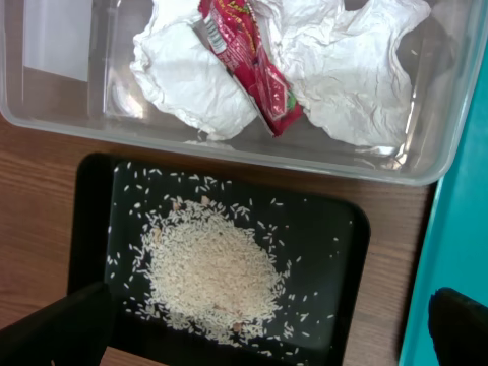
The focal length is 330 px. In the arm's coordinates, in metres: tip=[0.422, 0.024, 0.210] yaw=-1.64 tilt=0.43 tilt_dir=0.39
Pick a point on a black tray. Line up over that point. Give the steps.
Black tray: pixel (320, 219)
Where the gripper would land: (318, 203)
Gap right in the picture ≈ 0.003 m
Gap up in the picture ≈ -0.015 m
Picture right, in the arm's axes = (cos(yaw), sin(yaw)) = (cos(-1.64), sin(-1.64)) = (-0.069, -0.998)
Picture up, in the arm's axes = (-sin(yaw), cos(yaw)) = (0.998, -0.069)
Move = gap right × picture right + gap up × picture up = 0.003 × (-0.069, -0.998) + (-0.015) × (0.998, -0.069) = (-0.015, -0.002) m
New position = tip + move = (0.422, 0.024) + (-0.015, -0.002) = (0.407, 0.022) m
Distance to move = √((-0.015)² + (-0.002)²) = 0.015 m
Lined up before the move (within 0.02 m)? 0.015 < 0.02, so yes
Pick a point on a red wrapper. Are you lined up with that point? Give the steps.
Red wrapper: pixel (230, 23)
Where the gripper would land: (318, 203)
Gap right in the picture ≈ -0.072 m
Gap up in the picture ≈ 0.149 m
Picture right, in the arm's axes = (cos(yaw), sin(yaw)) = (cos(-1.64), sin(-1.64)) = (-0.069, -0.998)
Picture up, in the arm's axes = (-sin(yaw), cos(yaw)) = (0.998, -0.069)
Move = gap right × picture right + gap up × picture up = -0.072 × (-0.069, -0.998) + 0.149 × (0.998, -0.069) = (0.154, 0.062) m
New position = tip + move = (0.422, 0.024) + (0.154, 0.062) = (0.576, 0.086) m
Distance to move = √(0.154² + 0.062²) = 0.166 m
Lined up (within 0.02 m)? 0.166 ≥ 0.02, so no
